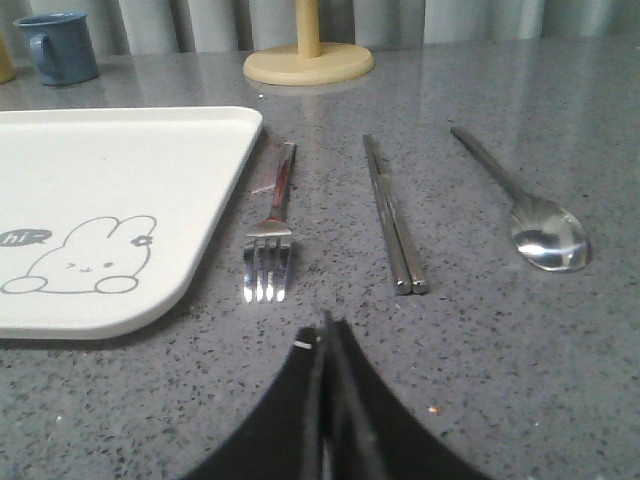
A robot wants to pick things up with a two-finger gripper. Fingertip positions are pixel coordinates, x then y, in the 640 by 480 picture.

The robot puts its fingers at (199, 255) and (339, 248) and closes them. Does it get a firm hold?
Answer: No

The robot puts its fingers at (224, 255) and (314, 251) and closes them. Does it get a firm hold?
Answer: Yes

